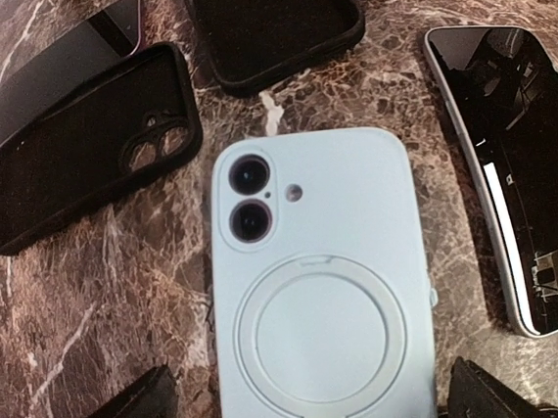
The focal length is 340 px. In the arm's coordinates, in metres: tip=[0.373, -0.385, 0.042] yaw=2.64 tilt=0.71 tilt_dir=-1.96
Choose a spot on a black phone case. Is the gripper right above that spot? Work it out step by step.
Black phone case: at (69, 164)
Where the gripper would land: (315, 381)
Gap right in the image ≈ -0.128 m
Gap up in the image ≈ 0.093 m
Image right, in the arm's axes = (cos(yaw), sin(yaw)) = (cos(2.64), sin(2.64)) = (-0.877, 0.481)
Image up, in the arm's axes = (-sin(yaw), cos(yaw)) = (-0.481, -0.877)
Move = gap right × image right + gap up × image up = -0.128 × (-0.877, 0.481) + 0.093 × (-0.481, -0.877) = (0.068, -0.143) m
Target = tip + move = (0.373, -0.385) + (0.068, -0.143) = (0.441, -0.528) m
Distance to move = √(0.068² + (-0.143)²) = 0.158 m
Lined up (within 0.02 m)? 0.158 ≥ 0.02, so no
